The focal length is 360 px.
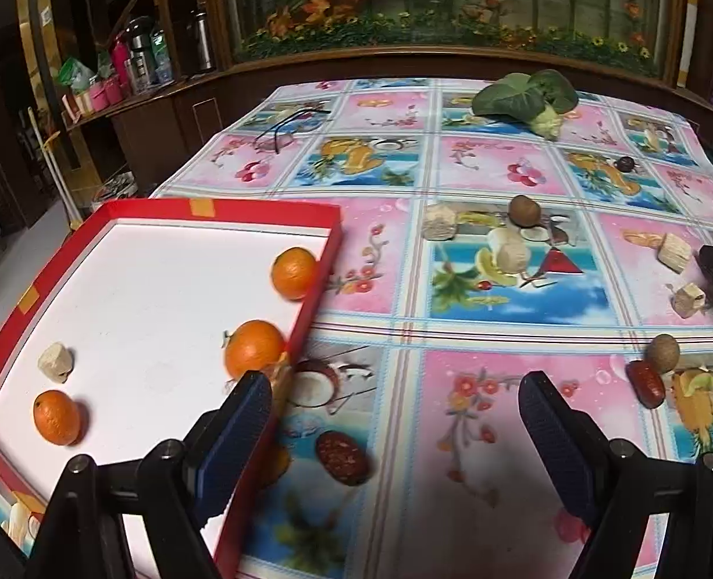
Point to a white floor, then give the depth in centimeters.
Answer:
[154, 349], 20.1 centimeters

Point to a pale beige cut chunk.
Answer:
(55, 361)

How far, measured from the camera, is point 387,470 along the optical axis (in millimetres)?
148

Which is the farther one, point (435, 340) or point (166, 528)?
point (435, 340)

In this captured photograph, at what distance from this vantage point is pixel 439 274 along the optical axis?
0.231 metres

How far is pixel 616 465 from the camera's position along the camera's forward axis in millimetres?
58

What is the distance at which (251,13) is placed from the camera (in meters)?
1.070

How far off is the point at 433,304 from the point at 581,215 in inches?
6.60

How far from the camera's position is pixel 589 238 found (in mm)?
238

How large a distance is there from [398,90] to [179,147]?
1.170 m

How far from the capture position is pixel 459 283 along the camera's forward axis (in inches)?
8.80

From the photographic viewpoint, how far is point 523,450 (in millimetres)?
143

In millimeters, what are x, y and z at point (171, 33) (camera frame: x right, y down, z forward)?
(-809, -1037, 1058)

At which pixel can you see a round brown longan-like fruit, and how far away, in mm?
(663, 351), 142 mm

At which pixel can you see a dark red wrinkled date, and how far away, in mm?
(342, 457), 141 mm

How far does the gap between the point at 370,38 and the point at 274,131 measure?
0.942 metres

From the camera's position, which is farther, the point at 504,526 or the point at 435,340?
the point at 435,340

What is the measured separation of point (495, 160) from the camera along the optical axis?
0.337 m

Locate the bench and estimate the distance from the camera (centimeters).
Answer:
(457, 407), 16.5 centimeters

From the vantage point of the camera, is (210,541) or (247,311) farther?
(247,311)

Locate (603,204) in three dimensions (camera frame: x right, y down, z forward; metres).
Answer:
(0.225, -0.077, 0.267)

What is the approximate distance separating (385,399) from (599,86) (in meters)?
1.361
